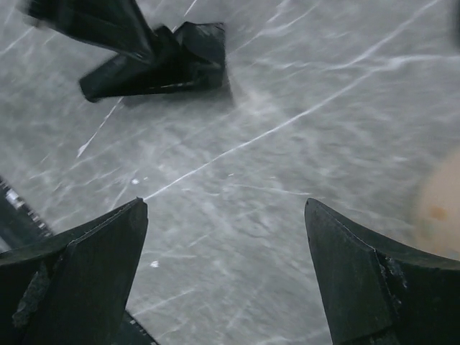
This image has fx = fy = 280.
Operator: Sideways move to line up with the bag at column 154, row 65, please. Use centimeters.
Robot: Left by 8.1 cm
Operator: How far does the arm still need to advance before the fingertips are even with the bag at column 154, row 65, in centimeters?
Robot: About 19.2 cm
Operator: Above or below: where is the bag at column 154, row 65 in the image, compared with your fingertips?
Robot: Above
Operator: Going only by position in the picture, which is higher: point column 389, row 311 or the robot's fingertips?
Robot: The robot's fingertips
